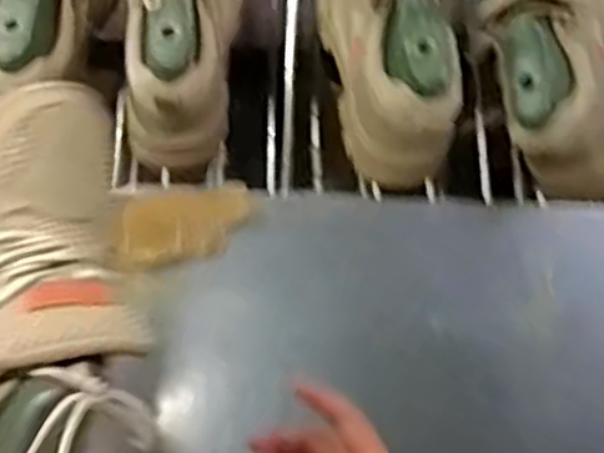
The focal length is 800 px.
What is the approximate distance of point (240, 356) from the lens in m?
0.67

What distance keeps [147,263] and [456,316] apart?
0.26 meters

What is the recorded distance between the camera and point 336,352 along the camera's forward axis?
2.215 feet

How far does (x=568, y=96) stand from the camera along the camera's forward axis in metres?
0.71

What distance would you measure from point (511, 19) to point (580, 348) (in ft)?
0.95

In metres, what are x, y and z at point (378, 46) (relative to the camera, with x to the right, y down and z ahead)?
(0.064, -0.155, 0.699)

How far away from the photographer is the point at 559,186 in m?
0.76

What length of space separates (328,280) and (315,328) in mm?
42

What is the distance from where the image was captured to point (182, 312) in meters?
0.67

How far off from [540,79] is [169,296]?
1.174ft

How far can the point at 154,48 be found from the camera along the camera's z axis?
645 millimetres

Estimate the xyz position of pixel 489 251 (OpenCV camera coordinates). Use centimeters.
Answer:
(15.3, 2.0, 68.7)

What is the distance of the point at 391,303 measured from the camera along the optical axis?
0.68 m

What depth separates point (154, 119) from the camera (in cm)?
65.5

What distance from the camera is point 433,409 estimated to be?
660 millimetres

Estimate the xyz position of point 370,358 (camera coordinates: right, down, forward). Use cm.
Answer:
(5.4, 10.8, 67.4)

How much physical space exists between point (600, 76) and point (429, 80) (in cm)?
17.4

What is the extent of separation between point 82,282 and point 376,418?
0.35m
